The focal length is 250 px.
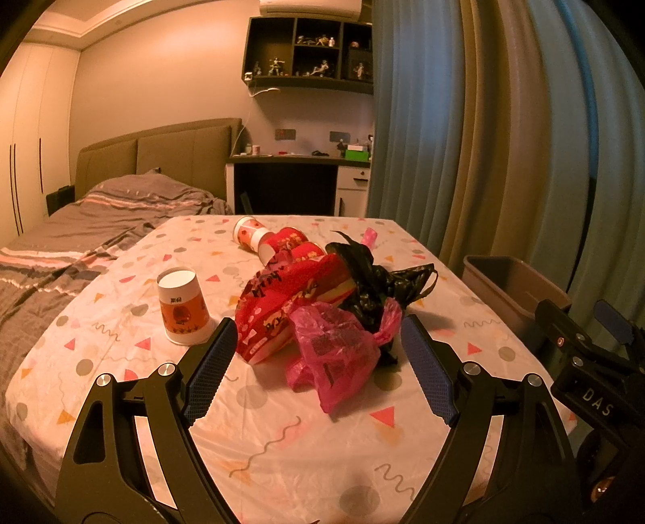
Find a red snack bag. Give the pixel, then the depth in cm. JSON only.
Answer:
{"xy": [290, 298], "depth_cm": 25.0}

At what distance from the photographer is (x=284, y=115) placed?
5.841ft

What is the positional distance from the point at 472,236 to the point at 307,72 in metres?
1.679

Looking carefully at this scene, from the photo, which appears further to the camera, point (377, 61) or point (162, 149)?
point (162, 149)

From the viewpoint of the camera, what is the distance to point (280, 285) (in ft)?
0.786

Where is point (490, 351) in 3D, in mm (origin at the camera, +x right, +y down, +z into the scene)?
(244, 135, 269)

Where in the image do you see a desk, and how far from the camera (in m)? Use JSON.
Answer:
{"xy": [298, 186], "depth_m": 1.666}

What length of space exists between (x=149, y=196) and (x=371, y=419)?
1.767m

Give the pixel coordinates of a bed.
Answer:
(81, 226)

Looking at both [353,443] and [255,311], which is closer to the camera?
[353,443]

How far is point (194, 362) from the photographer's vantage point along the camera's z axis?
0.076m

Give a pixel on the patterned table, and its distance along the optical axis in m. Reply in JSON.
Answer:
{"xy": [282, 443], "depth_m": 0.168}

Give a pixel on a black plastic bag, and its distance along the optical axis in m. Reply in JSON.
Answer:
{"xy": [375, 282], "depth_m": 0.302}

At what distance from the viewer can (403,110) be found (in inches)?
38.10

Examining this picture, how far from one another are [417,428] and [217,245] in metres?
0.527

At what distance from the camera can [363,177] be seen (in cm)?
151.0

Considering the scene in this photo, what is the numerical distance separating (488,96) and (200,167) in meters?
1.788

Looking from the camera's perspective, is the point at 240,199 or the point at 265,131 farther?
the point at 265,131

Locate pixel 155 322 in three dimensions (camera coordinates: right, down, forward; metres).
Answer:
(-0.235, 0.093, 0.286)

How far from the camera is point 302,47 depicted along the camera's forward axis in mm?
1319

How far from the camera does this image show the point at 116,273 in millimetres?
386

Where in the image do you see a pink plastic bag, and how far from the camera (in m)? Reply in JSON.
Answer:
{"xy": [335, 355], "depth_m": 0.197}

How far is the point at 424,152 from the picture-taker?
32.39 inches
